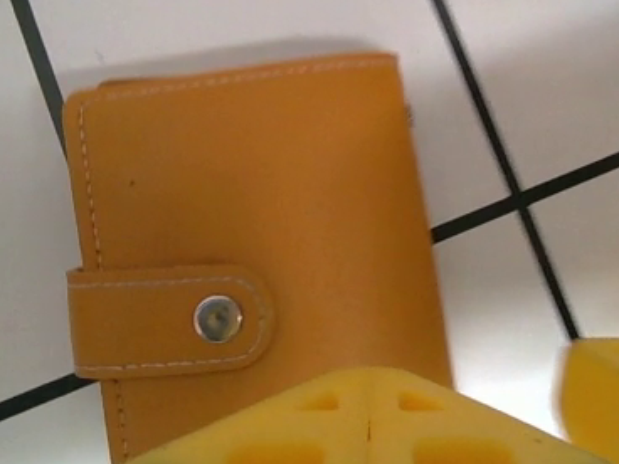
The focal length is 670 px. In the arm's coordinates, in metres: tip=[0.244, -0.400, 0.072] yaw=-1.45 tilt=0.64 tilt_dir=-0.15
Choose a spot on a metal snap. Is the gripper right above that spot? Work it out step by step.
Metal snap: pixel (219, 318)
Where the gripper would land: (323, 353)
Offset right in the image ≈ -0.022 m
Offset up in the image ≈ 0.008 m
Image right, in the arm's axes = (cos(yaw), sin(yaw)) = (cos(-1.45), sin(-1.45)) = (0.121, -0.993)
Image up, in the arm's axes = (-sin(yaw), cos(yaw)) = (0.993, 0.121)
Move = offset right · image right + offset up · image up = -0.022 · (0.121, -0.993) + 0.008 · (0.993, 0.121) = (0.005, 0.023) m
Target = tip + move = (0.244, -0.400) + (0.005, 0.023) = (0.249, -0.377) m
Length of the move = √(0.005² + 0.023²) = 0.024 m
Lined up (within 0.02 m)? 0.024 ≥ 0.02, so no
